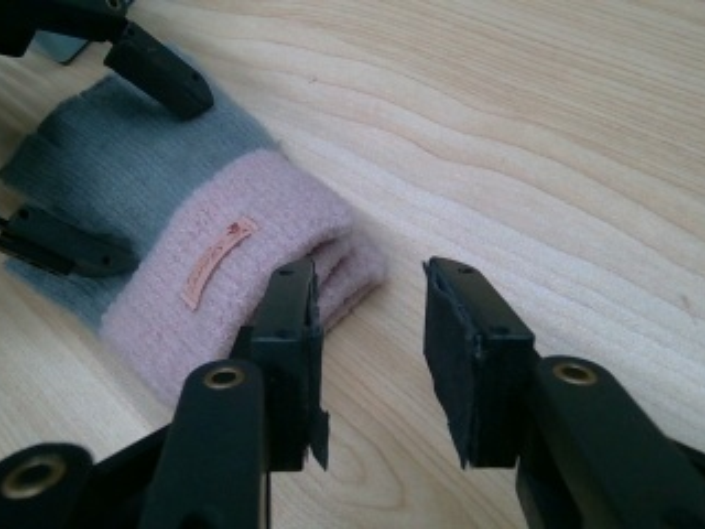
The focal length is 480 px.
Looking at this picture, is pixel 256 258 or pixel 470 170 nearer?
pixel 256 258

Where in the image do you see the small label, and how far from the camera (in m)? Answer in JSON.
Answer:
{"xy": [212, 258], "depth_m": 0.144}

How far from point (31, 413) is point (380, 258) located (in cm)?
13.8

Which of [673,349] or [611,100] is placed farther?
[611,100]

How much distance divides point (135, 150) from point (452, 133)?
0.13 metres

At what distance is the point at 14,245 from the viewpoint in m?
0.15

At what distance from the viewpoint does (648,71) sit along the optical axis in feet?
0.63

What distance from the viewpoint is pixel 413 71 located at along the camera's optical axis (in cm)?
20.9

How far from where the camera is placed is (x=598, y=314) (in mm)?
158

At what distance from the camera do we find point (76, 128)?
0.20 m

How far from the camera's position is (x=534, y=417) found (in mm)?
70

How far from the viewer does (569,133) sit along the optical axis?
0.19 metres

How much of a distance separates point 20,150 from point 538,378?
232mm

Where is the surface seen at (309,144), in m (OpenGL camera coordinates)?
(-0.018, 0.050, -0.200)

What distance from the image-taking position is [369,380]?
0.519 ft

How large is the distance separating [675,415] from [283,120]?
0.18 m

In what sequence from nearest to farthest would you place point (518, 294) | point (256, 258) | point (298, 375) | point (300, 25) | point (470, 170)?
point (298, 375)
point (256, 258)
point (518, 294)
point (470, 170)
point (300, 25)

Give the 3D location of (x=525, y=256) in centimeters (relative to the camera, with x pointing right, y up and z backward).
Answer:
(6.0, 0.3, -16.9)
